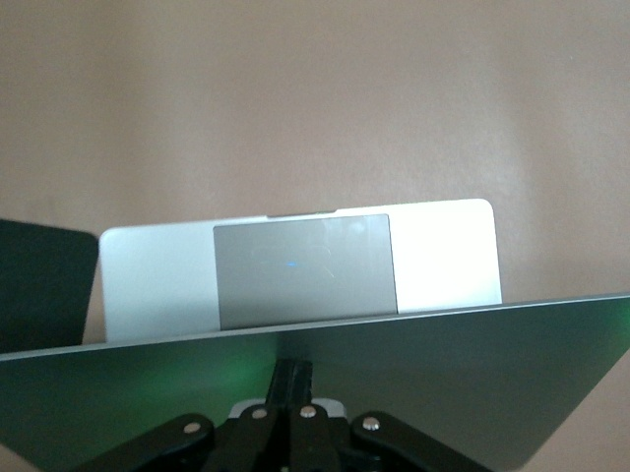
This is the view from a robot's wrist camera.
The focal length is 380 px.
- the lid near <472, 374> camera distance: 18.5 centimeters.
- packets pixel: Packets not visible.
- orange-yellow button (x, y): Orange-yellow button not visible.
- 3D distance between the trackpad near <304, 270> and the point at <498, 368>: 15.0 centimeters.
